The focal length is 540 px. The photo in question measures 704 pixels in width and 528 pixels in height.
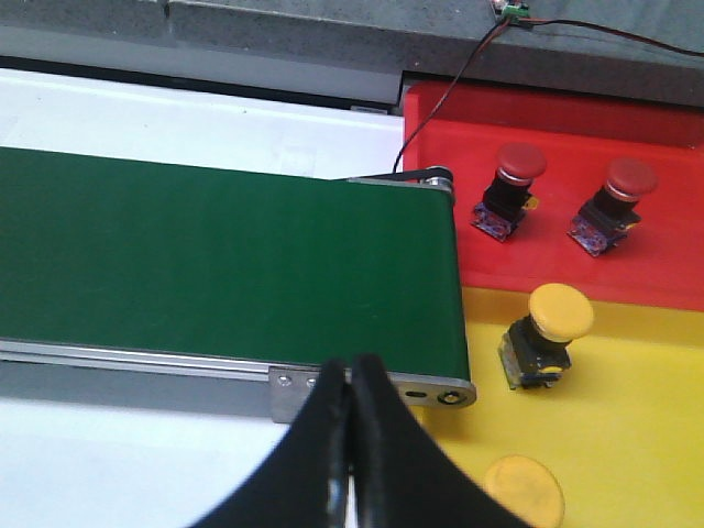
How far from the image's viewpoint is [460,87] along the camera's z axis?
0.527 m

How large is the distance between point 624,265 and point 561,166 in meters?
0.122

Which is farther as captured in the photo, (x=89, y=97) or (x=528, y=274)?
(x=89, y=97)

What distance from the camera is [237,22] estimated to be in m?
0.489

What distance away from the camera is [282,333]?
0.998 feet

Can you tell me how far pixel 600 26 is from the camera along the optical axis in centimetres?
49.7

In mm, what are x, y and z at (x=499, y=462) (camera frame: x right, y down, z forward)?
(73, 101, 262)

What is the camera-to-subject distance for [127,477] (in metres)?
0.314

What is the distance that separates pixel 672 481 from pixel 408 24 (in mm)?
404

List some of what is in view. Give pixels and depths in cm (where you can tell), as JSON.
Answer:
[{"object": "wire", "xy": [462, 72]}, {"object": "yellow button", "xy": [547, 332], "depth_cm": 31.5}, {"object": "red tray", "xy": [660, 259], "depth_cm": 45.3}, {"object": "loose yellow disc", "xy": [525, 488], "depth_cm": 25.3}, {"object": "yellow tray", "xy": [649, 441], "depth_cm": 34.9}]

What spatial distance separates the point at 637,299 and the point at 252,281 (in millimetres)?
268

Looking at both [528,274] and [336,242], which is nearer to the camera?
[336,242]

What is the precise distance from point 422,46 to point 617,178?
20.7 cm

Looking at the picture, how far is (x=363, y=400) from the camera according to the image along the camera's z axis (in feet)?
0.302

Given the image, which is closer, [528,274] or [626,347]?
[626,347]

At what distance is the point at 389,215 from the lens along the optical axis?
1.213 ft

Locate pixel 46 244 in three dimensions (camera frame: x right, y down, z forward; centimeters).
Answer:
(-18.2, -0.4, 33.0)

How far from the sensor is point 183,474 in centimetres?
31.7
